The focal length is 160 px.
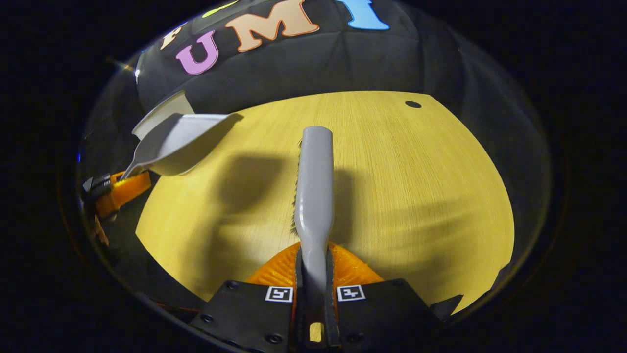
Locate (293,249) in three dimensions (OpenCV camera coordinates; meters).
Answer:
(-0.013, 0.051, 0.119)

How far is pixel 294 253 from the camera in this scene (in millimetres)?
114

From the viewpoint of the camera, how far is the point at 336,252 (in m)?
0.113

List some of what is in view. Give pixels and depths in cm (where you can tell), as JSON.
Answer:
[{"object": "small grey broom", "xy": [313, 191], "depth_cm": 11.8}, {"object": "desktop", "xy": [416, 195]}, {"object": "dustpan", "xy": [178, 142]}]

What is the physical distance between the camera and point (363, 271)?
0.088m

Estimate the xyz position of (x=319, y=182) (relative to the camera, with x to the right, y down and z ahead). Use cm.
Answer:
(0.8, -0.8, 12.1)

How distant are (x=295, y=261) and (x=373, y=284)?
0.057m

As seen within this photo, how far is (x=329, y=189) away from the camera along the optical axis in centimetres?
12.0

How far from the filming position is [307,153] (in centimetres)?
13.1

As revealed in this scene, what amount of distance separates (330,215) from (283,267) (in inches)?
2.06

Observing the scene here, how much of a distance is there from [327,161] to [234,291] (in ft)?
0.401

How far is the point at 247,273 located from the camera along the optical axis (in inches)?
6.54

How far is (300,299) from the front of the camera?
0.219 feet

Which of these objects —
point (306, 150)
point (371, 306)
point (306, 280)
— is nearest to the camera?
point (371, 306)

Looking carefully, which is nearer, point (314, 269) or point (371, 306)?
point (371, 306)

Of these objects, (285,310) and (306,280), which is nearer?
(285,310)

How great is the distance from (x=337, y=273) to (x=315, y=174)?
8.2cm

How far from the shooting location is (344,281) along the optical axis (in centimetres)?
8.1
